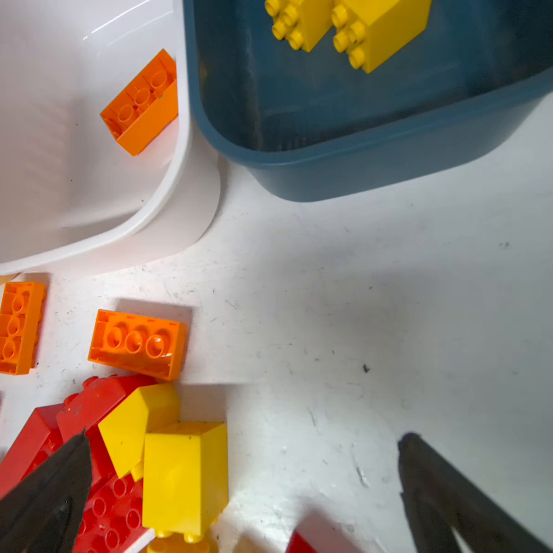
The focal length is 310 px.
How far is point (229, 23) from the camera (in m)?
0.205
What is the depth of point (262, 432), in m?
0.168
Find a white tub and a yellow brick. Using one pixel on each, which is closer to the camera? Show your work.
White tub: pixel (82, 208), depth ≈ 24.7 cm
Yellow brick: pixel (186, 450), depth ≈ 14.8 cm
Depths: 14.8 < 24.7
Closer to the camera: yellow brick
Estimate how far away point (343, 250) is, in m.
0.173
